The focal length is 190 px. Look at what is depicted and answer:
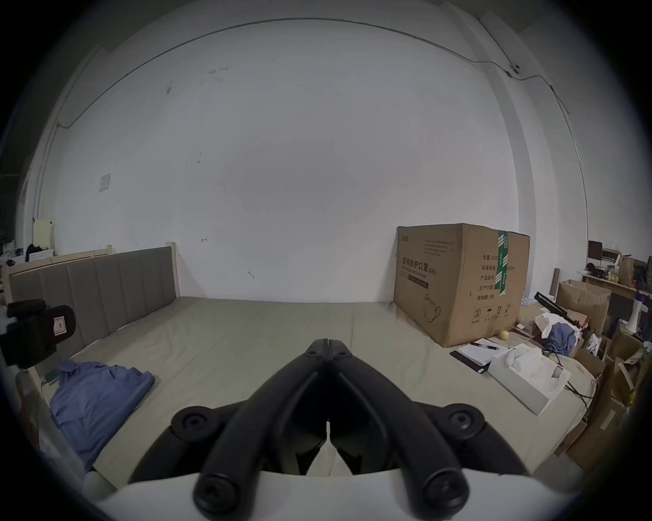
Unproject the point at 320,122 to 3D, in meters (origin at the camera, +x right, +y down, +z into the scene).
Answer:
(-0.036, -0.888, 1.038)

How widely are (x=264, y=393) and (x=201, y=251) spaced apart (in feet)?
4.290

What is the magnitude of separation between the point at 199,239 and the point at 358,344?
112.9 centimetres

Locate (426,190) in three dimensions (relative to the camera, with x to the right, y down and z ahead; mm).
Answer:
(680, -476, 1140)

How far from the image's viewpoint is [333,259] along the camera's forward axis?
1.167 meters

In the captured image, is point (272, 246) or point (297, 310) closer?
point (297, 310)

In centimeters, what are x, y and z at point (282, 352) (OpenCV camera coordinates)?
(-15.5, 32.6, 62.8)

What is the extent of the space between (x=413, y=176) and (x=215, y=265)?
1.421 meters

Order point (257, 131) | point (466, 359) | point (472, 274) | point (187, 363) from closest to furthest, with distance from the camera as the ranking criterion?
point (187, 363), point (466, 359), point (472, 274), point (257, 131)

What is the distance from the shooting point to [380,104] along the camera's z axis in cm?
103.4

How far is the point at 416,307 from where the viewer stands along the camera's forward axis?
2.966ft

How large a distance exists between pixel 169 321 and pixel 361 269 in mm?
1126

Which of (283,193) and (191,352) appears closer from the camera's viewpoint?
(191,352)

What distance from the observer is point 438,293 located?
2.362 feet

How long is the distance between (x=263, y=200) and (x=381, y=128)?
0.910 metres

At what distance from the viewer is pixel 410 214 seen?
1.159 meters

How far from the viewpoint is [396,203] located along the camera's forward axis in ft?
3.752

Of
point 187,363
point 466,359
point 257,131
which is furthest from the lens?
point 257,131

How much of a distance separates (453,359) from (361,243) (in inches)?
32.08

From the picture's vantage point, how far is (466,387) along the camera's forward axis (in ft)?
1.280

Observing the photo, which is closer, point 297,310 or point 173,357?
point 173,357

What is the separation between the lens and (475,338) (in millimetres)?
630

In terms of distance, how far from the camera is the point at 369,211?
114.2 cm
